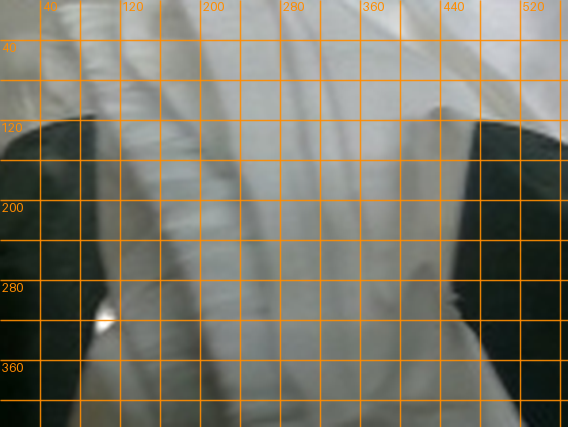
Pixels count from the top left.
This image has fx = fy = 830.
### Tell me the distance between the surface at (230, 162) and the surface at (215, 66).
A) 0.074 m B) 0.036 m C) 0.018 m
C) 0.018 m

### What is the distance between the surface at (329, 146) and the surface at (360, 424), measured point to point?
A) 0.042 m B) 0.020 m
A) 0.042 m

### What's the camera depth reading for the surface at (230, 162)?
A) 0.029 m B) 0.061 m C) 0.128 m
C) 0.128 m

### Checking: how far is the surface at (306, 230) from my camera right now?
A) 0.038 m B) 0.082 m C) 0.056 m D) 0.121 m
D) 0.121 m

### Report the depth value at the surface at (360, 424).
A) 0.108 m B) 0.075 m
A) 0.108 m

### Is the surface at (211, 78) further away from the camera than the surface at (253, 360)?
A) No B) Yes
B) Yes

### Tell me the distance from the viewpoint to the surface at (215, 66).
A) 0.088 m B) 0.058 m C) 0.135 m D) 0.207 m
C) 0.135 m

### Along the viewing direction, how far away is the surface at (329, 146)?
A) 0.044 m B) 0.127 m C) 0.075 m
B) 0.127 m

